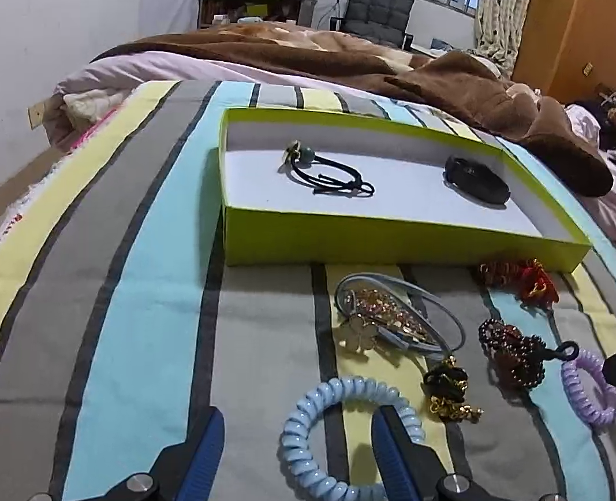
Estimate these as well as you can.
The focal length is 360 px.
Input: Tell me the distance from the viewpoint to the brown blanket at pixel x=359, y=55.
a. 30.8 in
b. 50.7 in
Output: a. 30.8 in
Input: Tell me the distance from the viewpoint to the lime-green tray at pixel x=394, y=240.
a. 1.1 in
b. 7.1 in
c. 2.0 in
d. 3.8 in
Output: b. 7.1 in
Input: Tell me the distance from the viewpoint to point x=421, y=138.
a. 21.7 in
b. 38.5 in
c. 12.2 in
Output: c. 12.2 in
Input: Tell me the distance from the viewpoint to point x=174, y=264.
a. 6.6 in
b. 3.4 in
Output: a. 6.6 in
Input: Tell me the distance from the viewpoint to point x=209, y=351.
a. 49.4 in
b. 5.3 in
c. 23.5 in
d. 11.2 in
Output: b. 5.3 in
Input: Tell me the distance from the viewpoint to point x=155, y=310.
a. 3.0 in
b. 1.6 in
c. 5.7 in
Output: c. 5.7 in
